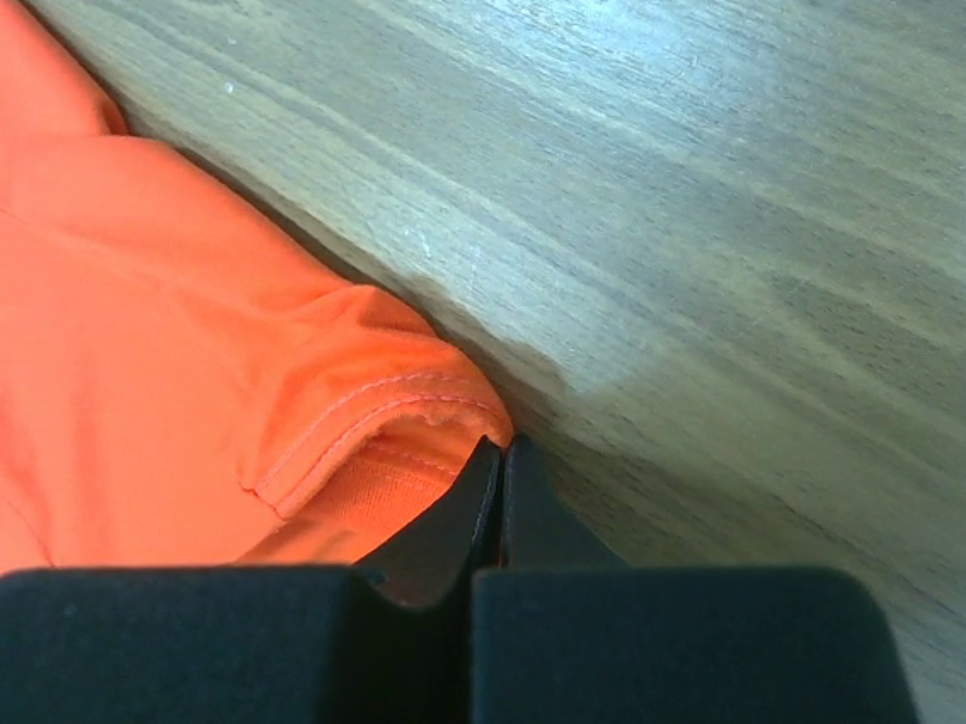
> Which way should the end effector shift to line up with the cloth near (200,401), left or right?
Looks like left.
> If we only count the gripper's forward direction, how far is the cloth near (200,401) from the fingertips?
Approx. 1 in.
